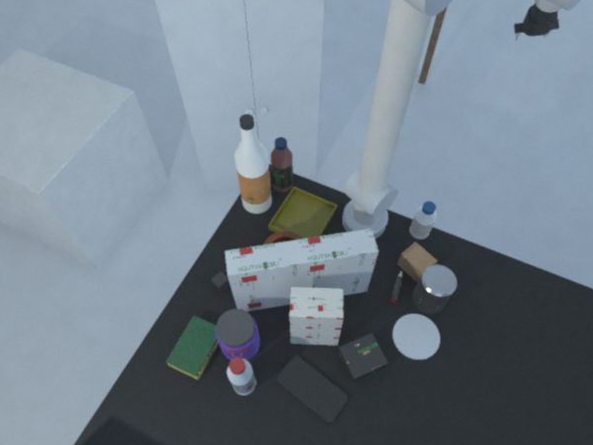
[INFO] measured distance the tray @ 303,215 to the jar @ 237,334: 0.389 m.
[INFO] estimated depth of the jar @ 237,334: 0.966 m.
[INFO] camera depth of the box @ 363,357: 1.021 m.
[INFO] the spot at 127,109 to the tray @ 303,215 depth separation: 0.706 m.
[INFO] closest to lens, the spot at 291,167 or the spot at 350,365: The spot at 350,365.
[INFO] farther of the spot at 195,250 and the bottle @ 423,221: The spot at 195,250.
[INFO] the spot at 158,378 distance to camera: 1.028 m.
[INFO] camera depth of the spot at 370,352: 1.027 m.
